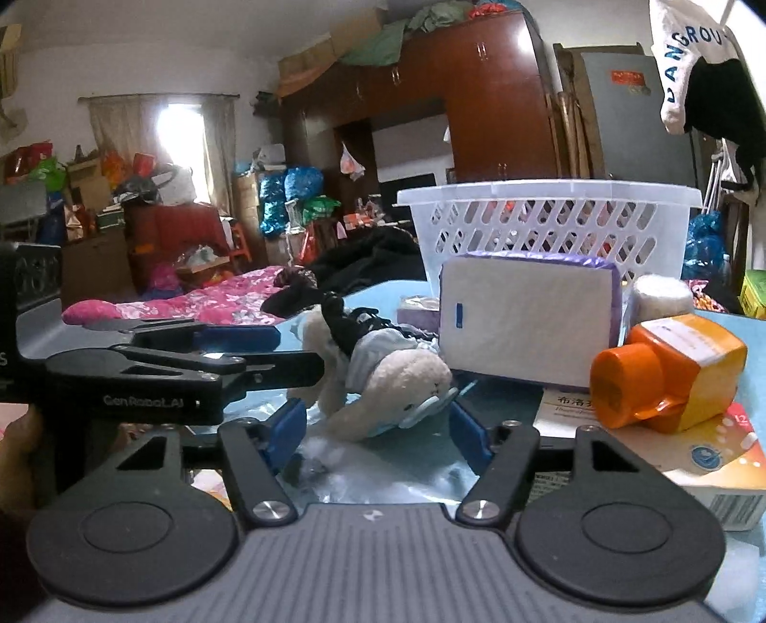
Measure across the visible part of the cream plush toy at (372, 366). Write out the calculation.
True size ≈ 6.1 cm
Edge pixels: (332, 434), (396, 328)
Size in the image = √((396 − 332)² + (434 − 328)²) = 124 px
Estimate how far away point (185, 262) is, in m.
2.62
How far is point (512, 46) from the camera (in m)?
1.84
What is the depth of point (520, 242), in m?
0.27
